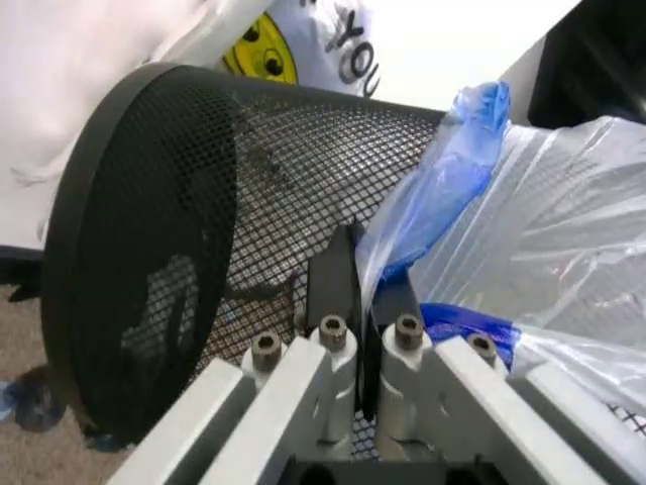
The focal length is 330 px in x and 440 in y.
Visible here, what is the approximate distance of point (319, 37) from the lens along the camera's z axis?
1.144ft

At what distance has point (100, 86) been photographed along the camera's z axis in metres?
0.301

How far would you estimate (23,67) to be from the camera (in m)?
0.263

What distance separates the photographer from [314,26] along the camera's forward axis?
0.344 metres

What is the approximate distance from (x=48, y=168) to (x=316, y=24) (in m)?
0.297

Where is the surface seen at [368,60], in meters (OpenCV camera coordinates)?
(0.052, -0.154, 0.362)

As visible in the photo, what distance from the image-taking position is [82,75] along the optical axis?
0.947ft

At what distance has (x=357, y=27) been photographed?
348 millimetres

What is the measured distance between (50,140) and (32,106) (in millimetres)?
33

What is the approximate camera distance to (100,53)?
0.284 meters

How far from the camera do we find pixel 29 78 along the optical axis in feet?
0.887

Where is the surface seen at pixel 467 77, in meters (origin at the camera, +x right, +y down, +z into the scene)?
(0.282, -0.245, 0.633)

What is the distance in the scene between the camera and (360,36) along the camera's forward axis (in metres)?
0.351

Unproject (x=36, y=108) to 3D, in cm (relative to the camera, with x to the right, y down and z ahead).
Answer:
(-25.4, -9.2, 28.8)
